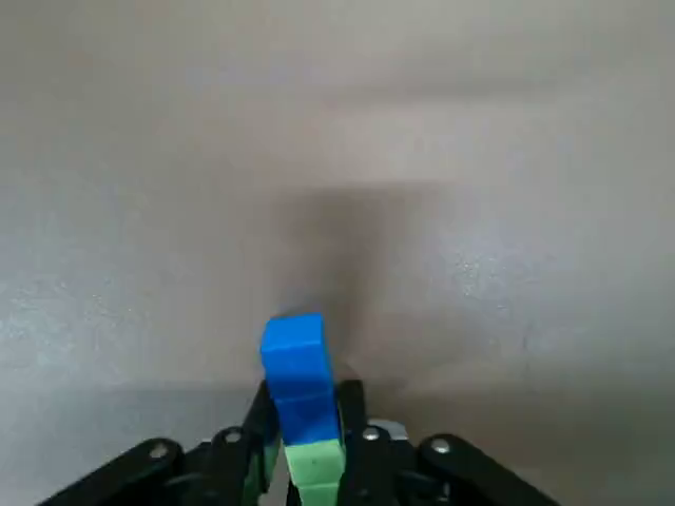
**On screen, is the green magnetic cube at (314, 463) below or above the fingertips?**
Below.

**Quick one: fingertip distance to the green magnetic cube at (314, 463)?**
Approximately 2.7 cm.

